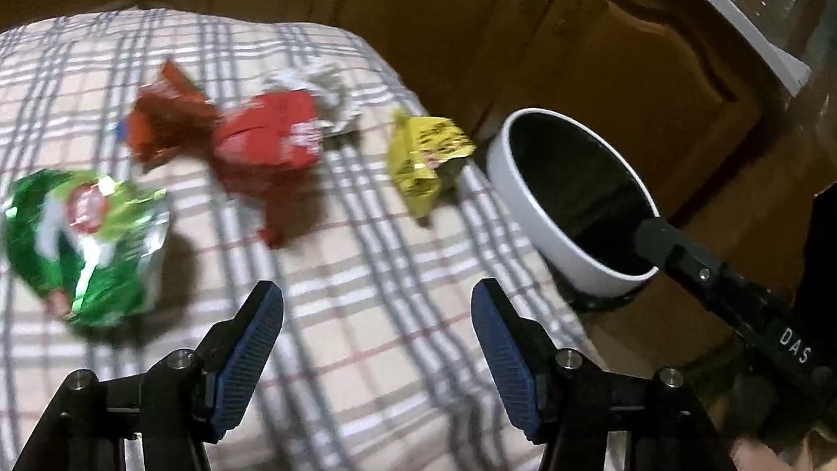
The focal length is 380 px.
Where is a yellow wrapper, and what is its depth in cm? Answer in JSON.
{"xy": [425, 155], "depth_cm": 22.7}
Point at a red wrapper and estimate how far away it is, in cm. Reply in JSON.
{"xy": [269, 148], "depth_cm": 16.7}
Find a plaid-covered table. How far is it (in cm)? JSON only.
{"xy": [367, 369], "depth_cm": 16.5}
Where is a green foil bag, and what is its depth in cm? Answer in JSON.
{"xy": [85, 239], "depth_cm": 12.7}
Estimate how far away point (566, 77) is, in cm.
59.0
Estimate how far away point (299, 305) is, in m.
0.180
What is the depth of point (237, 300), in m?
0.171
